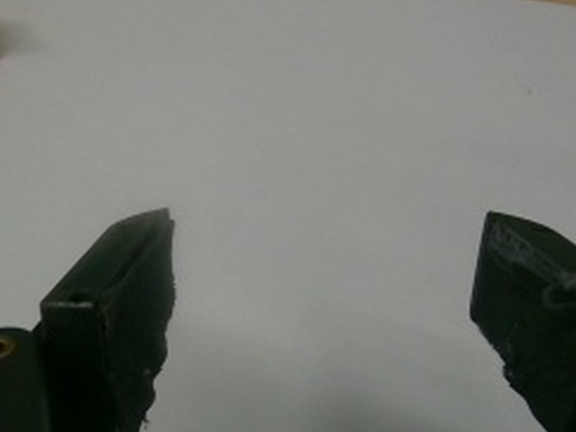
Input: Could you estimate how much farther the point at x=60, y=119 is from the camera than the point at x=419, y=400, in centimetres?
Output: 10.2 cm
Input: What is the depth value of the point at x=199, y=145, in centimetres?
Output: 25.6 cm
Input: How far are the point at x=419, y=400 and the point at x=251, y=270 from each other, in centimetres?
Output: 7.7 cm
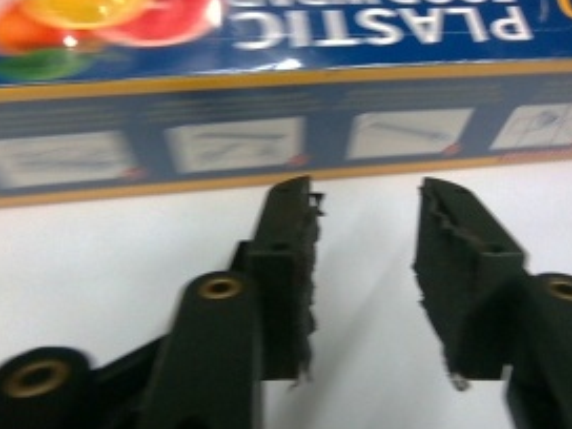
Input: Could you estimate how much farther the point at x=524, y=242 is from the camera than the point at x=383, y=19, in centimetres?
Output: 2.6 cm
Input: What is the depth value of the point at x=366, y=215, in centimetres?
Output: 16.0 cm
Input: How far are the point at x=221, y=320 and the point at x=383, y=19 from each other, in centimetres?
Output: 10.1 cm
